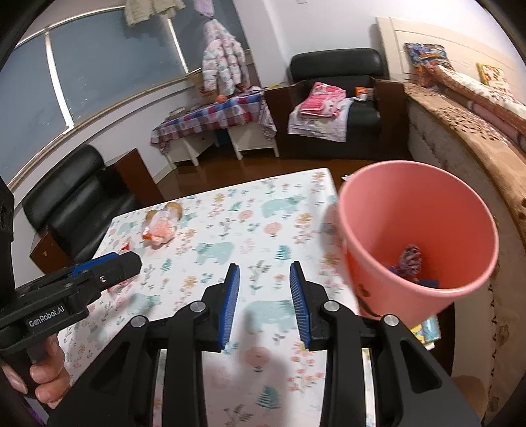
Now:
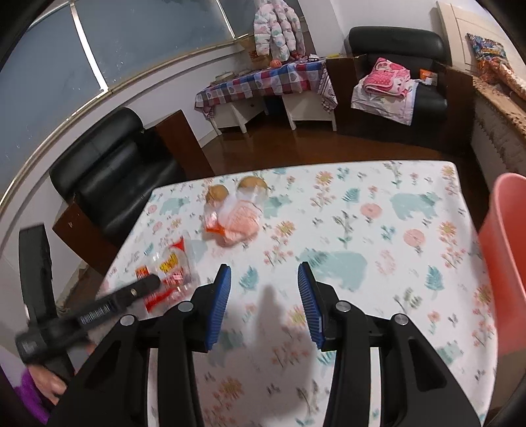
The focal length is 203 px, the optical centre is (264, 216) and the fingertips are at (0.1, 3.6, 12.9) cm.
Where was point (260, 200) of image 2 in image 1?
[173, 216]
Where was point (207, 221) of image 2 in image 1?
[143, 232]
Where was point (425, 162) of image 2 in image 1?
[299, 173]
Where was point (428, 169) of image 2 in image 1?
[299, 178]
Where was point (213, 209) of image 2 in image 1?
[146, 224]
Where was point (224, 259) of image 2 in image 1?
[154, 256]
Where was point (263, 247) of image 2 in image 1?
[176, 246]
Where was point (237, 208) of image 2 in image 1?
[158, 221]
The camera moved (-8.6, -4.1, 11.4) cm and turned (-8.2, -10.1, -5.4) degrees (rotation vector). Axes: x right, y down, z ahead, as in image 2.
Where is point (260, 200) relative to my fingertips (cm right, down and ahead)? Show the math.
Match in image 1: (173, 216)
Lens distortion: too large to triangulate
Depth ≈ 20.9 cm
Right of the camera = (x - centre x) * depth / focal length = (260 - 264) * 20.9 / 203 = -0.4 cm
Down from the camera = (y - centre y) * depth / focal length = (200 - 216) * 20.9 / 203 = -1.6 cm
Offset = (right, down, depth) - fingertips = (-0.4, -1.6, 20.9) - (0.1, 3.6, 12.9) = (-0.5, -5.2, 8.0) cm
Between the fingers? no
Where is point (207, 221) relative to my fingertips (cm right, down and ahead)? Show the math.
Match in image 1: (143, 232)
Lens distortion: large, but it mostly cancels out here
With the camera's turn undone = (143, 232) rotated by (8.2, 10.1, 5.4) degrees = (187, 194)
Disparity in y = 194 - 221 = -27 px
Pixels from centre = 194 - 216 = -22 px
Depth = (focal length * move down - pixels from centre * move ahead) / disparity = (203 * (-4.1) - (-22) * 11.4) / (-27) = (-832.3 - (-250.8)) / (-27) = -581.5 / (-27) = 21.5 cm
Right of the camera ≈ -6.2 cm
Down from the camera ≈ 0.5 cm
Offset = (right, down, depth) - fingertips = (-6.2, 0.5, 21.5) - (0.1, 3.6, 12.9) = (-6.3, -3.1, 8.6) cm
Between the fingers? no
